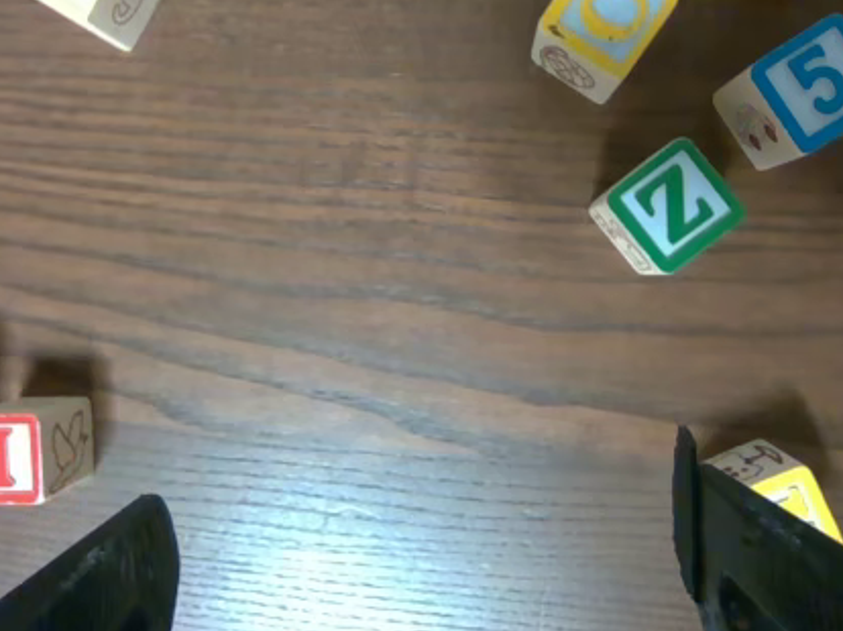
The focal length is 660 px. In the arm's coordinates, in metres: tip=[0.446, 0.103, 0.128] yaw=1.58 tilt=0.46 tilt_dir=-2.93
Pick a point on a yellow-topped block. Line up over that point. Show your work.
Yellow-topped block: at (754, 463)
Going straight down, the gripper lands at: (446, 406)
Gap right in the picture ≈ 0.096 m
Gap up in the picture ≈ -0.013 m
Picture right, in the arm's axes = (cos(yaw), sin(yaw)) = (cos(1.58), sin(1.58)) = (-0.009, 1.000)
Picture up, in the arm's axes = (-sin(yaw), cos(yaw)) = (-1.000, -0.009)
Move = gap right * picture right + gap up * picture up = 0.096 * (-0.009, 1.000) + (-0.013) * (-1.000, -0.009) = (0.012, 0.096) m
Goal = tip + move = (0.446, 0.103) + (0.012, 0.096) = (0.458, 0.199) m
Distance to move = sqrt(0.012^2 + 0.096^2) = 0.097 m
Lined up to begin with (within 0.02 m)? 0.097 >= 0.02, so no
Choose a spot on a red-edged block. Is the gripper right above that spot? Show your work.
Red-edged block: at (27, 440)
Going straight down, the gripper lands at: (446, 406)
Gap right in the picture ≈ -0.134 m
Gap up in the picture ≈ -0.010 m
Picture right, in the arm's axes = (cos(yaw), sin(yaw)) = (cos(1.58), sin(1.58)) = (-0.009, 1.000)
Picture up, in the arm's axes = (-sin(yaw), cos(yaw)) = (-1.000, -0.009)
Move = gap right * picture right + gap up * picture up = -0.134 * (-0.009, 1.000) + (-0.010) * (-1.000, -0.009) = (0.011, -0.134) m
Goal = tip + move = (0.446, 0.103) + (0.011, -0.134) = (0.457, -0.031) m
Distance to move = sqrt(0.011^2 + (-0.134)^2) = 0.134 m
Lined up (within 0.02 m)? 0.134 >= 0.02, so no
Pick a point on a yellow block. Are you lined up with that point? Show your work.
Yellow block: at (609, 11)
Going straight down, the gripper lands at: (446, 406)
Gap right in the picture ≈ 0.048 m
Gap up in the picture ≈ 0.120 m
Picture right, in the arm's axes = (cos(yaw), sin(yaw)) = (cos(1.58), sin(1.58)) = (-0.009, 1.000)
Picture up, in the arm's axes = (-sin(yaw), cos(yaw)) = (-1.000, -0.009)
Move = gap right * picture right + gap up * picture up = 0.048 * (-0.009, 1.000) + 0.120 * (-1.000, -0.009) = (-0.120, 0.047) m
Goal = tip + move = (0.446, 0.103) + (-0.120, 0.047) = (0.326, 0.150) m
Distance to move = sqrt((-0.120)^2 + 0.047^2) = 0.129 m
Lined up (within 0.02 m)? 0.129 >= 0.02, so no
